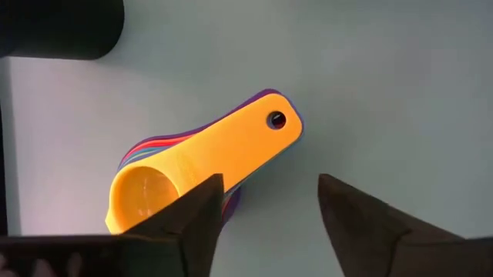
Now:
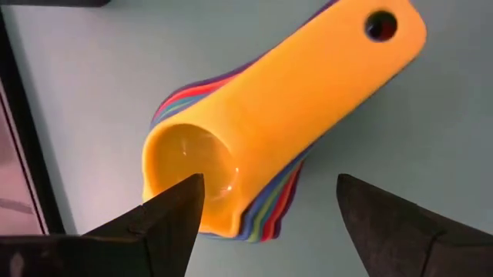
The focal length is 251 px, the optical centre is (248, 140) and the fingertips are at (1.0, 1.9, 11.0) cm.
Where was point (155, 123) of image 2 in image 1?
[124, 164]
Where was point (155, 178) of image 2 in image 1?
[118, 203]
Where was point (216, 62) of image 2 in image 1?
[174, 123]
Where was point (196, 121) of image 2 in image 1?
[156, 166]
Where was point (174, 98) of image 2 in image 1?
[141, 146]
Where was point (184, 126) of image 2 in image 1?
[147, 169]
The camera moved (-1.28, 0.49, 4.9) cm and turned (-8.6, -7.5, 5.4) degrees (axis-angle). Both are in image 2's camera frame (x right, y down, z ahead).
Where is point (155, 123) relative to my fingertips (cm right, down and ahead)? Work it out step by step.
In image 1: (124, 164)
Lens distortion: small, but the point shifts too little to triangulate reliably
Estimated depth ≈ 10.9 cm
Right of the camera = (x − centre x) × depth / focal length = (155 − 248) × 10.9 / 251 = -4.0 cm
Down from the camera = (y − centre y) × depth / focal length = (123 − 140) × 10.9 / 251 = -0.7 cm
Offset = (right, down, depth) − fingertips = (-4.0, -0.7, 10.9) − (1.0, 1.9, 11.0) = (-5.0, -2.6, -0.1) cm
Between the fingers? no
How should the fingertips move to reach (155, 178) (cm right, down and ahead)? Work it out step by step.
In image 1: (118, 203)
Lens distortion: small
Without the rotation = (118, 203) rotated by (8.6, 7.5, -5.4) degrees = (164, 171)
Parallax in x = 164 − 155 = 9 px, too small to triangulate
Estimated depth ≈ 10.9 cm
Right of the camera = (x − centre x) × depth / focal length = (155 − 248) × 10.9 / 251 = -4.0 cm
Down from the camera = (y − centre y) × depth / focal length = (178 − 140) × 10.9 / 251 = 1.7 cm
Offset = (right, down, depth) − fingertips = (-4.0, 1.7, 10.9) − (1.0, 1.9, 11.0) = (-5.0, -0.2, -0.1) cm
Between the fingers? no
